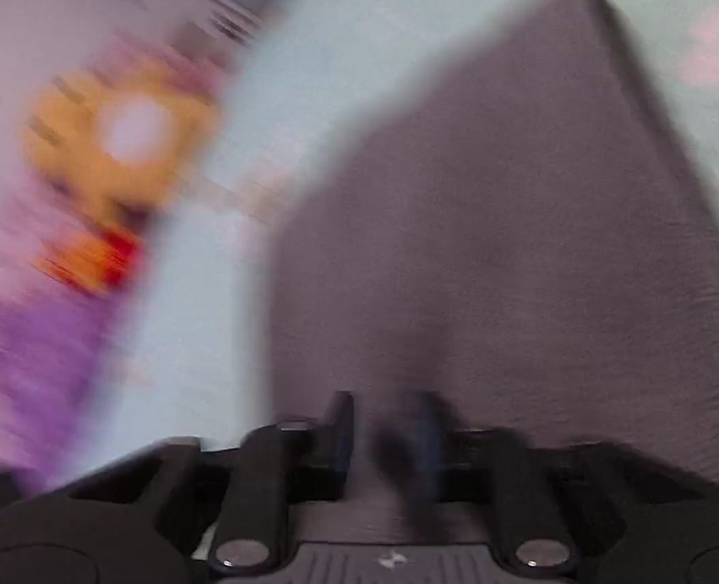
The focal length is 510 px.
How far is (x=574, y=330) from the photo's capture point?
109mm

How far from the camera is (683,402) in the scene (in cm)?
8.2

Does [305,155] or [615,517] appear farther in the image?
[305,155]

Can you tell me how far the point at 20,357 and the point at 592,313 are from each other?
1388mm

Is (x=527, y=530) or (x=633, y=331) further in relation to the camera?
(x=633, y=331)

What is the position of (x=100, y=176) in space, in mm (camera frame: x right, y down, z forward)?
(-753, -328, 1321)

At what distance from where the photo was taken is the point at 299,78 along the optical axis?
27.32 inches

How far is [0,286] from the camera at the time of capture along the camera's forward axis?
1213 mm

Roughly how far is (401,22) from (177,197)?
1086 mm

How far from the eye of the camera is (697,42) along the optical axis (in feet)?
0.484

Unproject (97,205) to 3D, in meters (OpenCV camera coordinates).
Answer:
(-0.764, -0.247, 1.338)

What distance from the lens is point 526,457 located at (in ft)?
0.266

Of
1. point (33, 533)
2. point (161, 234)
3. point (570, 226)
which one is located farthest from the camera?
point (161, 234)

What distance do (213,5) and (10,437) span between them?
7.370 ft

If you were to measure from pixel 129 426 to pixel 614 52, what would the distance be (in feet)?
2.554

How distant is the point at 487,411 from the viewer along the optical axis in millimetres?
121

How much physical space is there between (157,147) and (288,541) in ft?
4.800

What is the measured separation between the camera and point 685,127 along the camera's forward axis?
14.3 centimetres

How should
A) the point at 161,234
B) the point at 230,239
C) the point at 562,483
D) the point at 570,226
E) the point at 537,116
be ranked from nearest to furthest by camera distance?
the point at 562,483 < the point at 570,226 < the point at 537,116 < the point at 230,239 < the point at 161,234

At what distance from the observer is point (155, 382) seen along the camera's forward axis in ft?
2.132

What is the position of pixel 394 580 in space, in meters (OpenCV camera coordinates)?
(0.004, 0.035, 0.055)

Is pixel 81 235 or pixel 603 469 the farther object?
pixel 81 235

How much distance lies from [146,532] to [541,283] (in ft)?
0.335
